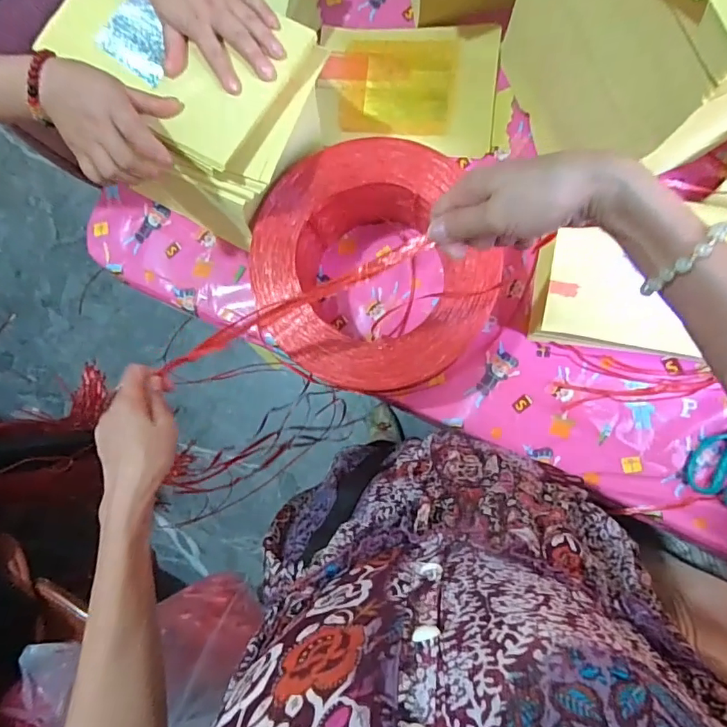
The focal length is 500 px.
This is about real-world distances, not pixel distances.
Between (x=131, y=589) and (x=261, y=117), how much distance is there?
0.429 meters

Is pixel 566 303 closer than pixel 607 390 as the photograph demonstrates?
Yes

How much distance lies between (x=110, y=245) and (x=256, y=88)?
13.10 inches

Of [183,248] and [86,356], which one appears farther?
[86,356]

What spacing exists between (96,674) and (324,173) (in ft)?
1.600

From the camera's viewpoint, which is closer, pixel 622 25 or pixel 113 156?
pixel 622 25

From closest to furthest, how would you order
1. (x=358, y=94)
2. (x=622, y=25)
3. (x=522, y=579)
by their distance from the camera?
(x=522, y=579) < (x=622, y=25) < (x=358, y=94)

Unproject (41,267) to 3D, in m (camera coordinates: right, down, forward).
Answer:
(-0.963, -0.287, 1.494)

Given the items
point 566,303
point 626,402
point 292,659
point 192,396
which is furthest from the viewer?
point 192,396

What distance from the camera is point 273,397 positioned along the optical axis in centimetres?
139.0

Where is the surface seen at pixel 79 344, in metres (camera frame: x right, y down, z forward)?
(-0.842, -0.056, 1.483)

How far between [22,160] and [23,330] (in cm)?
51.5

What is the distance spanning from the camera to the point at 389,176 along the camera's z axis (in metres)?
0.537

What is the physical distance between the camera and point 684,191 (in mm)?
581

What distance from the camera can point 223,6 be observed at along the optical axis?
471mm

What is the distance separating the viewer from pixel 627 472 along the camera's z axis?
0.590 m

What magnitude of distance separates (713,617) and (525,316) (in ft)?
1.197

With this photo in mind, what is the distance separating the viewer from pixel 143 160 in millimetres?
462

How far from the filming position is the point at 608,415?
0.597 metres

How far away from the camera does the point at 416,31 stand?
25.61 inches

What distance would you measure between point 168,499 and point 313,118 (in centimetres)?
119.3

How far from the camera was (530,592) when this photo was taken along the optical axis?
0.249 metres

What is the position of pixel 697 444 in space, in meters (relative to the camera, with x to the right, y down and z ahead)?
(0.389, 0.094, 0.581)
